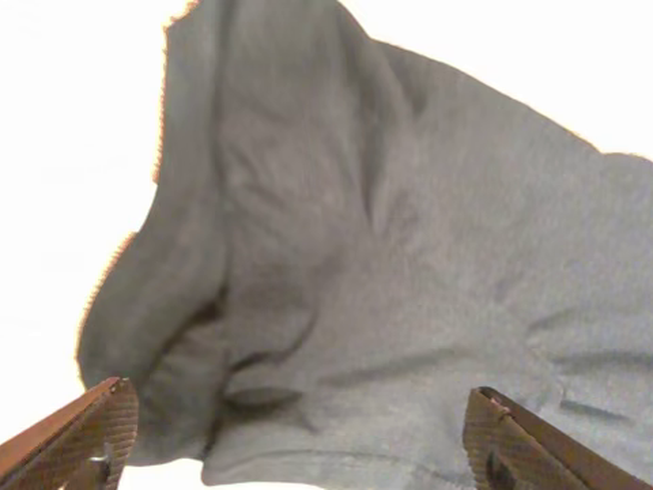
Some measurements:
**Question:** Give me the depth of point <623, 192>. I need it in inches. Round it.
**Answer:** 9 in

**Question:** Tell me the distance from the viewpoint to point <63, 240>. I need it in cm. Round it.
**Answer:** 21 cm

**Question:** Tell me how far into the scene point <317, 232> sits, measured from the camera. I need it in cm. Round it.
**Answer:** 22 cm

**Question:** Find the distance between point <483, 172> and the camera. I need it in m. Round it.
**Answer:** 0.22 m

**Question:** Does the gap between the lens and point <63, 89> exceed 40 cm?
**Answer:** nope

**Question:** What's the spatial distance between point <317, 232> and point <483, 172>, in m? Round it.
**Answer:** 0.09 m

